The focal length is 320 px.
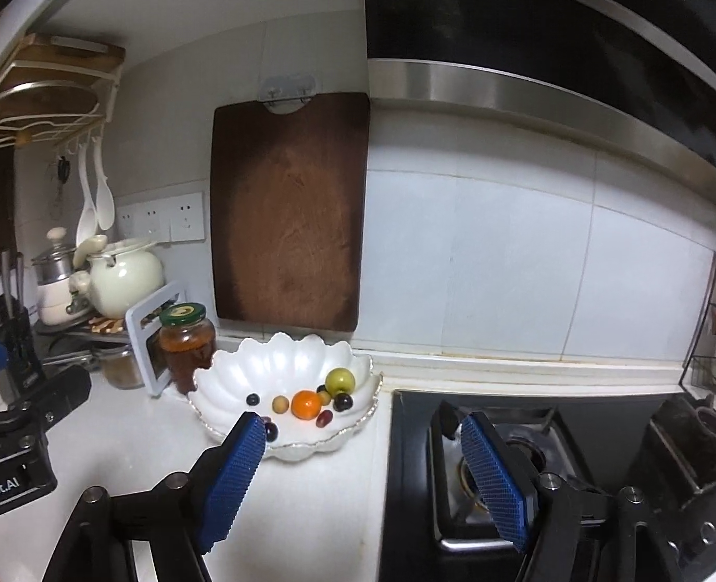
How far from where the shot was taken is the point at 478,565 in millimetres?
219

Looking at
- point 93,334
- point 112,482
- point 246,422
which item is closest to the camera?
point 246,422

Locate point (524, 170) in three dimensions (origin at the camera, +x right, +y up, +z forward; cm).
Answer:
(26.9, 20.5, 45.1)

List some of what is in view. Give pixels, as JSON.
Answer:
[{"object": "black gas stove", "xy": [541, 463]}]

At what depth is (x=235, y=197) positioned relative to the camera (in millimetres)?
500

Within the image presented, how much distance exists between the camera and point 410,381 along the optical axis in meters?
0.561

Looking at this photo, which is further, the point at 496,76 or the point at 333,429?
the point at 333,429

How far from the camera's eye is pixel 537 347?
0.541m

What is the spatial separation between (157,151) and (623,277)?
95.1 centimetres

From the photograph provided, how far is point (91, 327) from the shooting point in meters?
0.440

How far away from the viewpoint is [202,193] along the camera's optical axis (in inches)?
20.82

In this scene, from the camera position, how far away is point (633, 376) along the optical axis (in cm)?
50.6

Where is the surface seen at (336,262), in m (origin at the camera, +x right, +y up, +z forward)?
(-0.034, 0.046, 0.509)

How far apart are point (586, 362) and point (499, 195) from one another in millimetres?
389

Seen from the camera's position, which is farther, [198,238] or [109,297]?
[198,238]

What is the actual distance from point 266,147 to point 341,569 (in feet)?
1.887

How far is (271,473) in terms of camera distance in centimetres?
34.9

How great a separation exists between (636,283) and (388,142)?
55.0 centimetres
